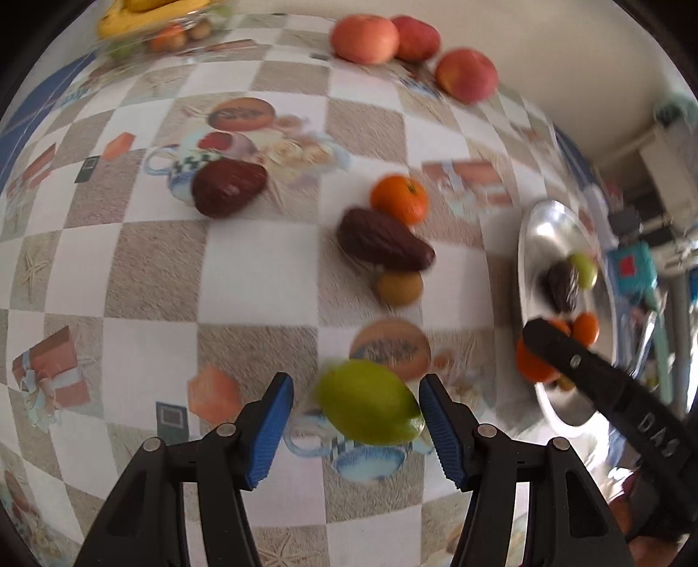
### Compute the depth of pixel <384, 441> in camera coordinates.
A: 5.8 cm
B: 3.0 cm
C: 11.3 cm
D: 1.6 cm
C

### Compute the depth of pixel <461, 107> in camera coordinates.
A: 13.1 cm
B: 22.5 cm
B

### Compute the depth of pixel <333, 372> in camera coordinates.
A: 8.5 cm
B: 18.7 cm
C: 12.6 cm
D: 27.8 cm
C

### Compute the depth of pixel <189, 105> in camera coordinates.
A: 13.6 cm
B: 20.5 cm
A

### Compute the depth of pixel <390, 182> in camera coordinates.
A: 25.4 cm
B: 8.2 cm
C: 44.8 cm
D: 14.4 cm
D

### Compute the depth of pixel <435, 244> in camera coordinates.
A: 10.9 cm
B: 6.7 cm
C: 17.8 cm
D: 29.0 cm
C

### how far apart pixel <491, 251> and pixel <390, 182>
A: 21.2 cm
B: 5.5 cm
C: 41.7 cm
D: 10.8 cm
D

